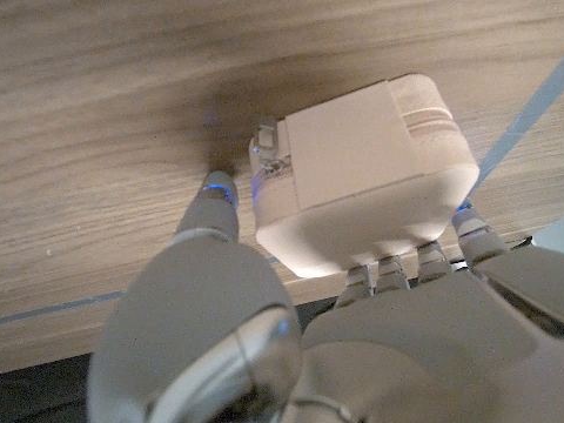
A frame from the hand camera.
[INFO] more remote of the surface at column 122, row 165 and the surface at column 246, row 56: surface at column 122, row 165
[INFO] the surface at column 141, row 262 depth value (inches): 8.9
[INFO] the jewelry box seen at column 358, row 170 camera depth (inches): 3.9
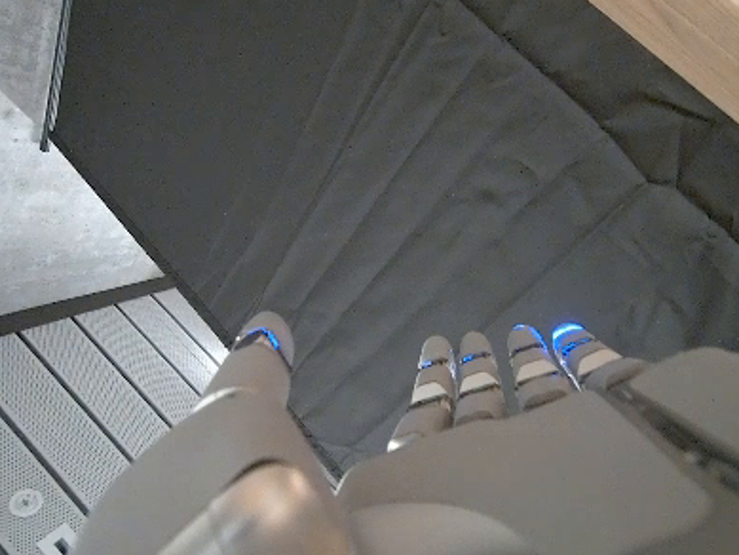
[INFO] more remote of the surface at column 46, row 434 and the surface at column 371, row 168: surface at column 46, row 434
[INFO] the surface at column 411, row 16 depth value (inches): 26.9
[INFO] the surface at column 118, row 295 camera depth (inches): 73.8
